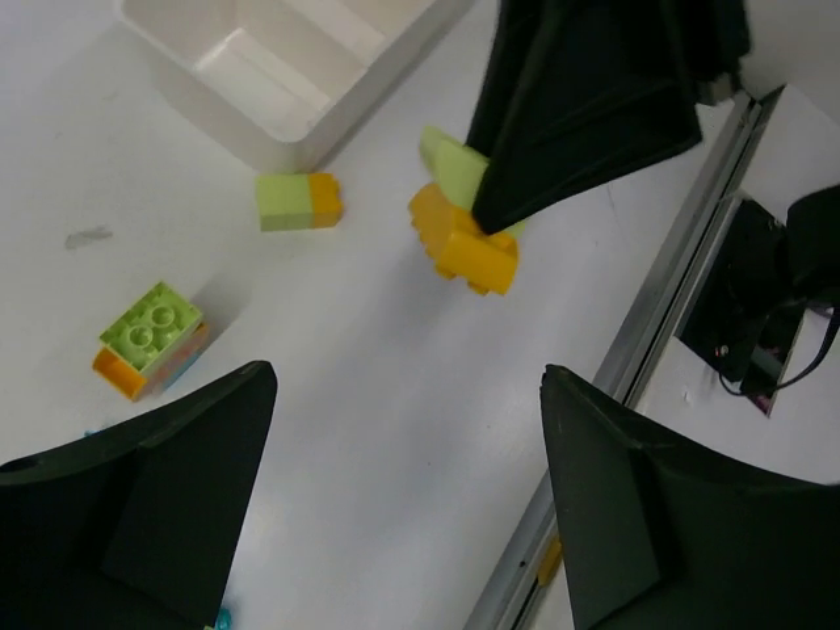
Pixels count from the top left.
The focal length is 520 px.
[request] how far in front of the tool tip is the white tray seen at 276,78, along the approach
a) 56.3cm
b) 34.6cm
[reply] b) 34.6cm
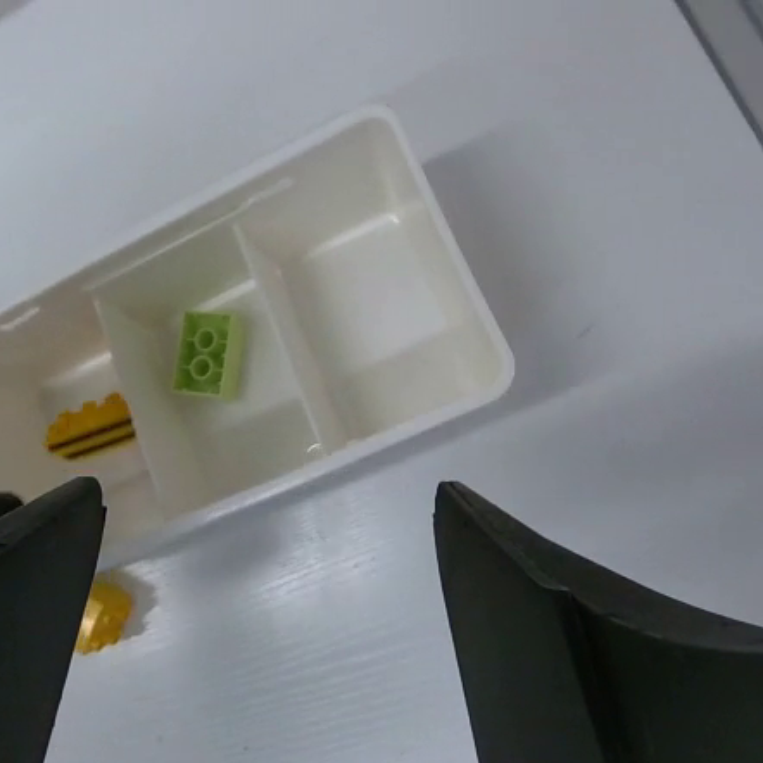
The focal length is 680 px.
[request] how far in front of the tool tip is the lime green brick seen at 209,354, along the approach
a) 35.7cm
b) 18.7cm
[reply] b) 18.7cm
